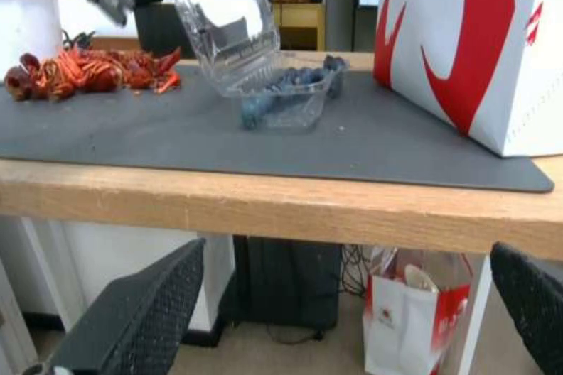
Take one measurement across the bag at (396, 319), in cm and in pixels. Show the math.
True size ≈ 27.7 cm
Edge pixels: (363, 314), (455, 328)
Size in the image = √((455 − 363)² + (328 − 314)²) = 93 px
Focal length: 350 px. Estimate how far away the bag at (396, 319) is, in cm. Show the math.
Distance from the camera = focal length × true size / size in the image = 350 × 27.7 / 93 = 104.2 cm
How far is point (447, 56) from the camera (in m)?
0.33
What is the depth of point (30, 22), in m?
0.49
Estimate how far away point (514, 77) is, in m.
0.26
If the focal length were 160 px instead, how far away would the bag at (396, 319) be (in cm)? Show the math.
Distance from the camera = focal length × true size / size in the image = 160 × 27.7 / 93 = 47.7 cm
